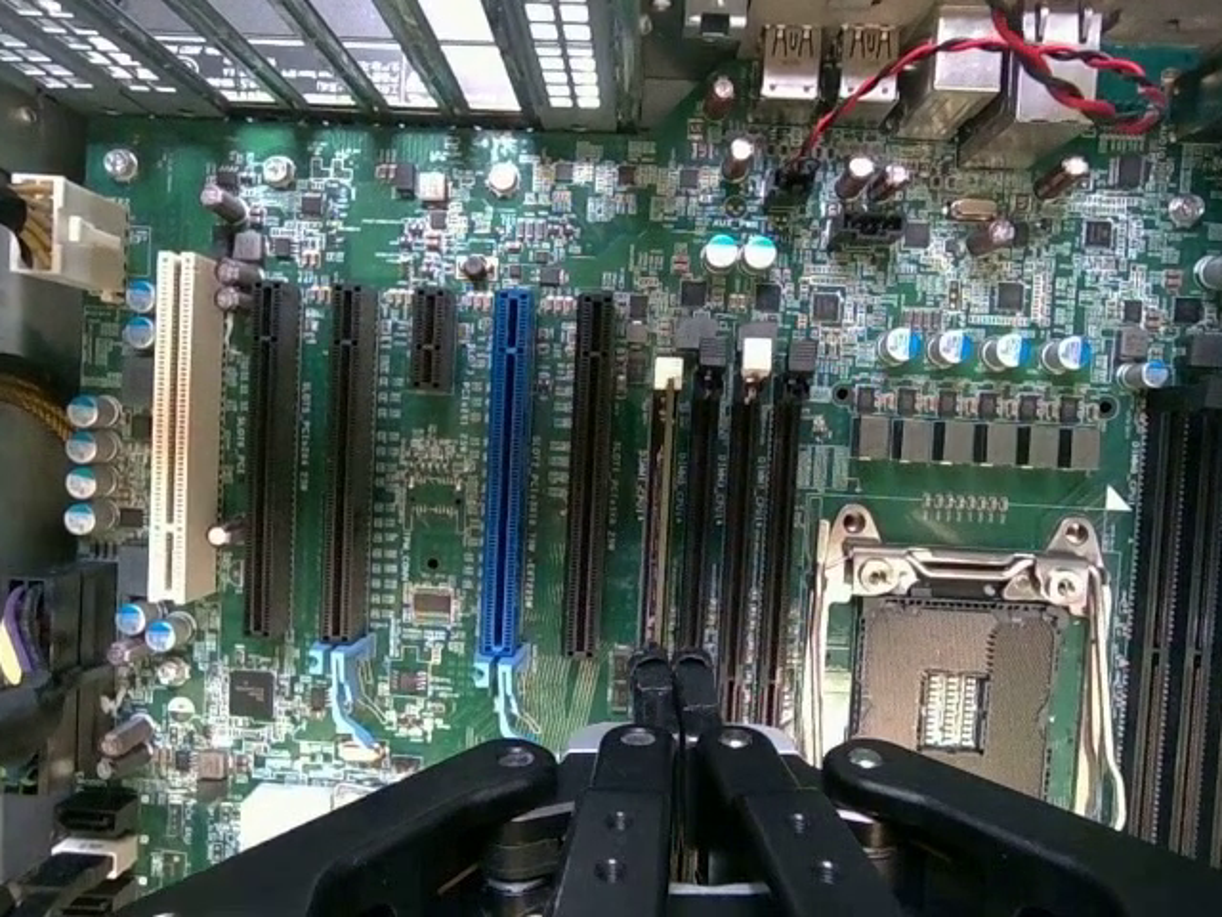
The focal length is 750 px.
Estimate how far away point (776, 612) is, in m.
0.19
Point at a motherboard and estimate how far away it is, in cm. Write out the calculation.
Position in the image: (548, 402)
Edge pixels: (95, 505), (1142, 457)
Size in the image = √((1142 - 95)² + (505 - 457)²) = 1048 px
Real size ≈ 26.8 cm
Distance from the camera = focal length · real size / size in the image = 750 · 26.8 / 1048 = 19.2 cm
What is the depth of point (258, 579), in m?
0.19
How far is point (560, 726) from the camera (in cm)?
19.6
